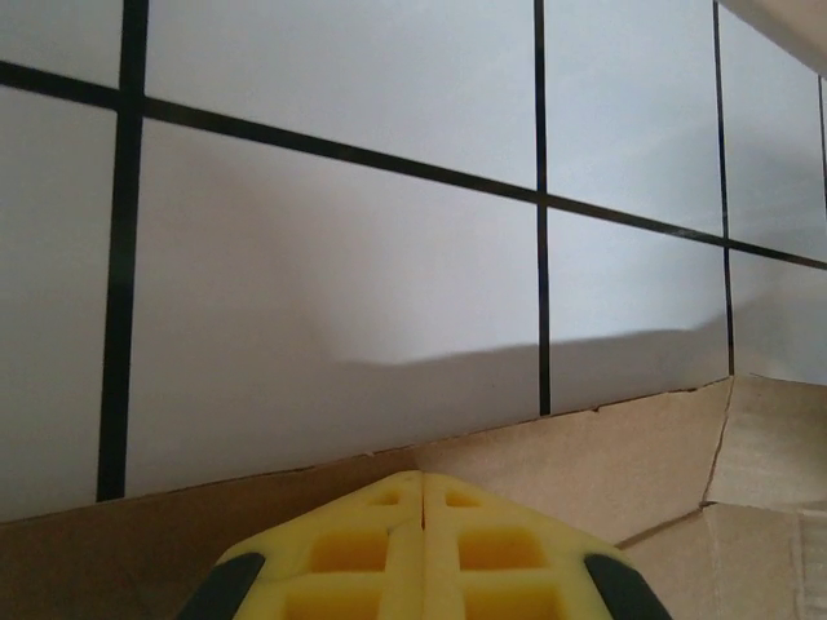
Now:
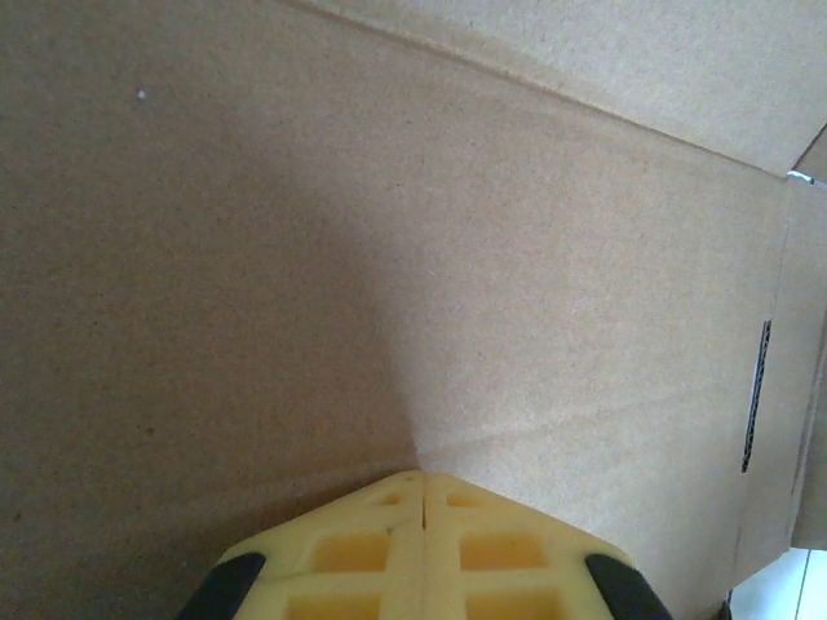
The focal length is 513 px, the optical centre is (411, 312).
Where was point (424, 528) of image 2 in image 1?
on the gripper
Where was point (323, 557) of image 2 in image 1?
on the gripper
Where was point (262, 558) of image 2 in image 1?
on the gripper
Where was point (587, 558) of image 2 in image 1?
on the gripper
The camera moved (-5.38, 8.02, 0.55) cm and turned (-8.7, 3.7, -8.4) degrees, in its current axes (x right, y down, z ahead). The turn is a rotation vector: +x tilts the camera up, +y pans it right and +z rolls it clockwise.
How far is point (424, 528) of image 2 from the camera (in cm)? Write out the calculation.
In image 1: it moves with the camera, so can't triangulate
Depth by eye ≈ 7.0 cm
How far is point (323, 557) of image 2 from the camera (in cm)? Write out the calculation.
In image 1: it moves with the camera, so can't triangulate
Depth by eye ≈ 7.0 cm
